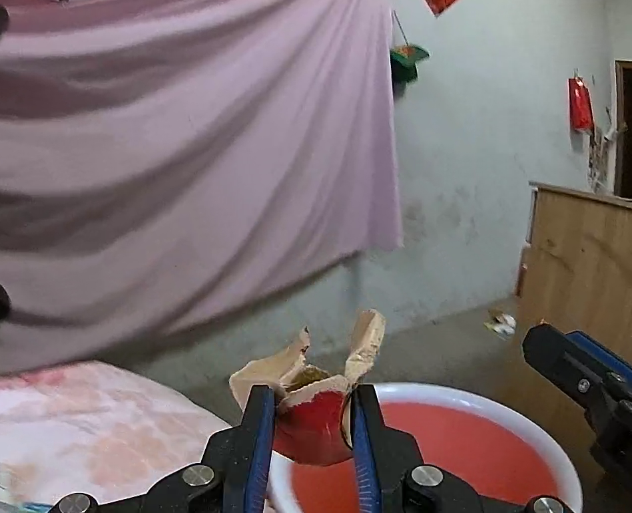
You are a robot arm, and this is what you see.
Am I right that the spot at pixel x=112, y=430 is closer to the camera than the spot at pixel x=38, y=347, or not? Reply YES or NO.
YES

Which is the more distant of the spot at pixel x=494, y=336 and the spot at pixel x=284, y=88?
spot at pixel x=494, y=336

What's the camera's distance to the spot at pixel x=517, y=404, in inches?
37.9

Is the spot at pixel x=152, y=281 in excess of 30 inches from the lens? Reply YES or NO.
YES

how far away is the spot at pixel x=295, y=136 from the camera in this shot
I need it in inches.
46.2

